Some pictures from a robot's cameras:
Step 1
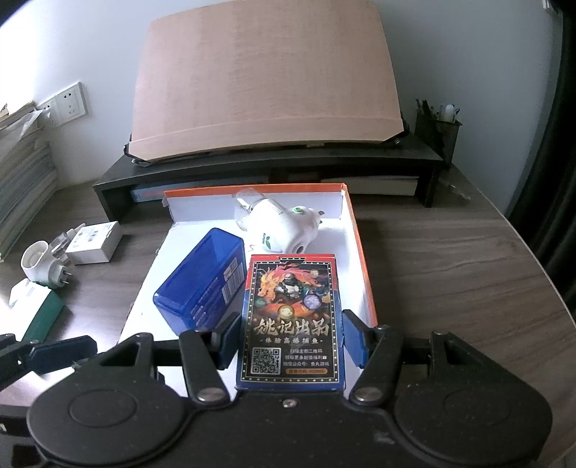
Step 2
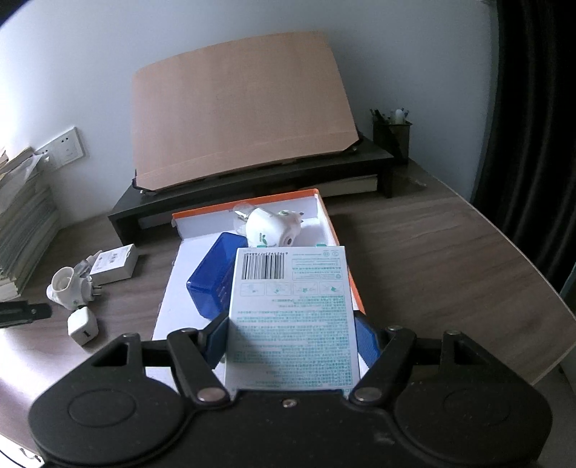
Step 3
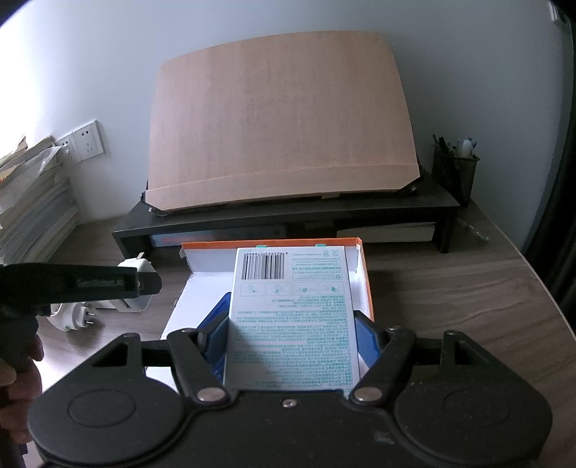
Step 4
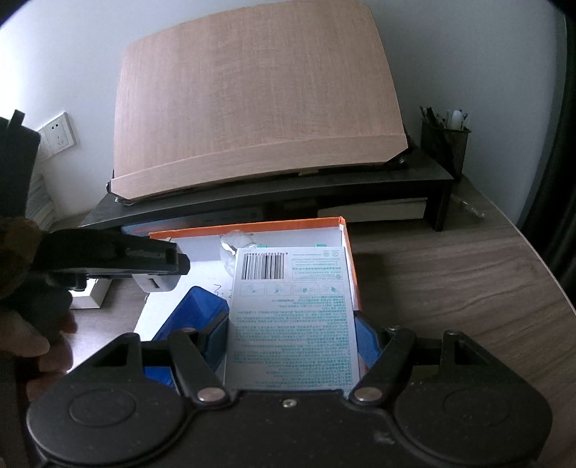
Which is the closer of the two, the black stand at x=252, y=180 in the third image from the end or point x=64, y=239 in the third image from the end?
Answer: The black stand at x=252, y=180 in the third image from the end is in front.
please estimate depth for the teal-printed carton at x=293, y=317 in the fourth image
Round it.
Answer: Approximately 5 in.
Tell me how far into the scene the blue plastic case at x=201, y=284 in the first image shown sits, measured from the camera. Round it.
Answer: Roughly 8 in.
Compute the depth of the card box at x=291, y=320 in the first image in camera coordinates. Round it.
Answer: Approximately 5 in.
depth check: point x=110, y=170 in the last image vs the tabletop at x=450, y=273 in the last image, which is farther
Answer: Point x=110, y=170 in the last image, by depth.
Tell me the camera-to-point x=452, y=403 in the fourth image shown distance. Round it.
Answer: 2 in from the camera.
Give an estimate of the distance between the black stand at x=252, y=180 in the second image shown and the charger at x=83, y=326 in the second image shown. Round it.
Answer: It's about 13 in.
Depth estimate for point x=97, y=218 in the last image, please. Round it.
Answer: 12 in or so.
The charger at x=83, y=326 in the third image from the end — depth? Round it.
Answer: The camera is 10 in from the charger at x=83, y=326 in the third image from the end.
